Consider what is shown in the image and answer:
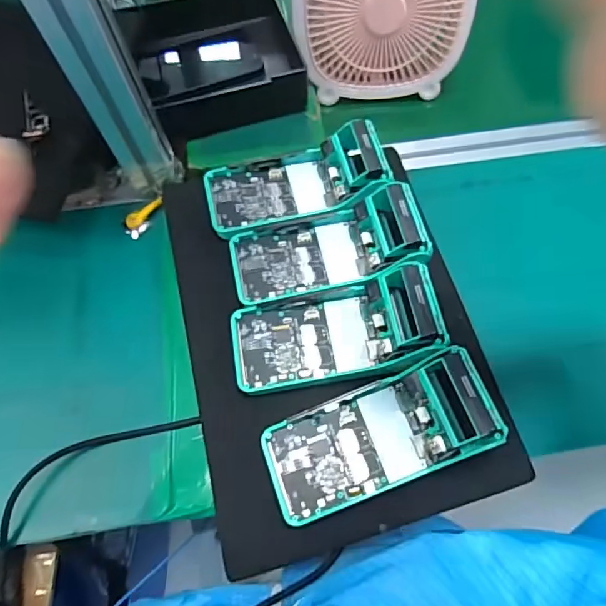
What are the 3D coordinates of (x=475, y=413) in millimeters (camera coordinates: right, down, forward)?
(130, 82, 361)

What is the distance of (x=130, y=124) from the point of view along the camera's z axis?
0.412 metres

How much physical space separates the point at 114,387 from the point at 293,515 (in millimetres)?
190

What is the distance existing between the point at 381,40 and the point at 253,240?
266 millimetres

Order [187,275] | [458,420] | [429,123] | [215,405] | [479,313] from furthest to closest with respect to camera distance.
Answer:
[429,123]
[479,313]
[187,275]
[215,405]
[458,420]

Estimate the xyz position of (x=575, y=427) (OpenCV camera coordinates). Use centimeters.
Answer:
(24.5, 11.1, 42.9)

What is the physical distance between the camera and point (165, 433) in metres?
0.422

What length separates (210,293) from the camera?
440mm

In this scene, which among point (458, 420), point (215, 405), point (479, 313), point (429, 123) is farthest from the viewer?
point (429, 123)

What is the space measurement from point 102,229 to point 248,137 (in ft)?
0.592

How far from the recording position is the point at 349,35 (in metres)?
0.499

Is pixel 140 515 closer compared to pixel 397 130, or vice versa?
pixel 140 515

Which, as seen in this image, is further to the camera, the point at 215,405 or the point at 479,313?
the point at 479,313

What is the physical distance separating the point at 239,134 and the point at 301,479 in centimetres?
35.8

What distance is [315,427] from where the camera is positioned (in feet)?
1.291

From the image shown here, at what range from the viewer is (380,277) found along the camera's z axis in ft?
1.364

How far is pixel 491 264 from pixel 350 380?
0.676 feet

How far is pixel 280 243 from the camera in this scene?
1.498 ft

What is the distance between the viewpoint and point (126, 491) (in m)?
0.408

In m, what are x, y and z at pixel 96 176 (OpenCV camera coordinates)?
(-0.215, -0.133, 0.510)

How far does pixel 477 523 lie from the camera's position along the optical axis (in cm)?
79.7

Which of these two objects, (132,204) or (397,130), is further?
(397,130)

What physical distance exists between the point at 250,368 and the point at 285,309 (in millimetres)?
60
